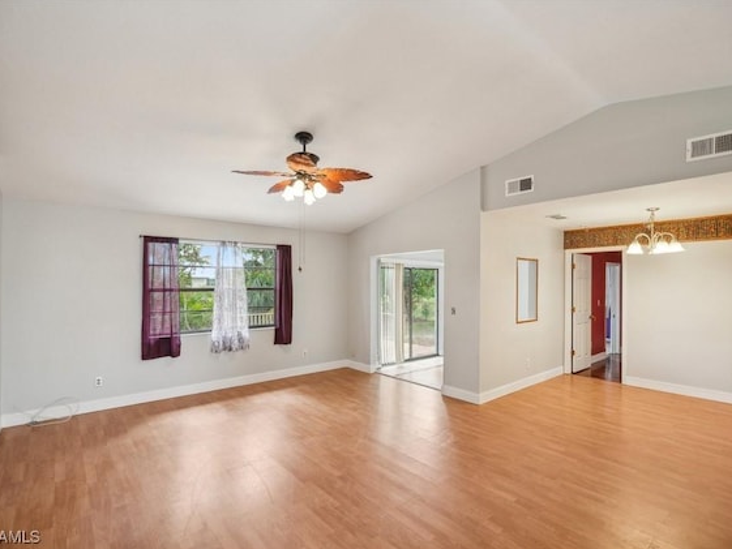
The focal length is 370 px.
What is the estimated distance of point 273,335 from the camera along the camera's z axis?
612 centimetres

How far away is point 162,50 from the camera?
7.64ft

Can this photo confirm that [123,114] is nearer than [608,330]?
Yes

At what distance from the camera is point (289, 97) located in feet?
9.60

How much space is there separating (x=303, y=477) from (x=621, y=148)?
4.06 m

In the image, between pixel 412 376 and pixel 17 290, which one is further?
pixel 412 376

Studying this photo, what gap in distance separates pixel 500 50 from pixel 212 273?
4.62 m

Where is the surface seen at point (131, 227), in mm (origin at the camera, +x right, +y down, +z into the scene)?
(-3053, -611, 4888)

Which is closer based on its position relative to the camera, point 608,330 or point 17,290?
point 17,290

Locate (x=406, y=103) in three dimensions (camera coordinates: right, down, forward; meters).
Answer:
(0.35, -1.46, 3.20)

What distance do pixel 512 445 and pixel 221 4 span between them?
4.13 metres

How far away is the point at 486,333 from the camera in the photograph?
4912mm

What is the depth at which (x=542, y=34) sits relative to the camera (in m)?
2.57

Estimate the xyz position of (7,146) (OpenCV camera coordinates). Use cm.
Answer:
(-306, -109, 321)

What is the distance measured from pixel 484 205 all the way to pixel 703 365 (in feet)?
12.2

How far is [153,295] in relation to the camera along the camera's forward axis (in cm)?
493

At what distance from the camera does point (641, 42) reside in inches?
101

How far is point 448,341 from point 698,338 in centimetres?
341

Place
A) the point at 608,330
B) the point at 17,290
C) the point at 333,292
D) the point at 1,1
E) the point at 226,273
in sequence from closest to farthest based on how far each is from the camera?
the point at 1,1, the point at 17,290, the point at 226,273, the point at 333,292, the point at 608,330

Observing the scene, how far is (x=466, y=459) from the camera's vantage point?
331 cm

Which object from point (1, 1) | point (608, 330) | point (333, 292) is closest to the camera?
point (1, 1)

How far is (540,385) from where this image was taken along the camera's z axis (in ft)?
18.6

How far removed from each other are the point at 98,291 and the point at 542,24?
5.31 metres
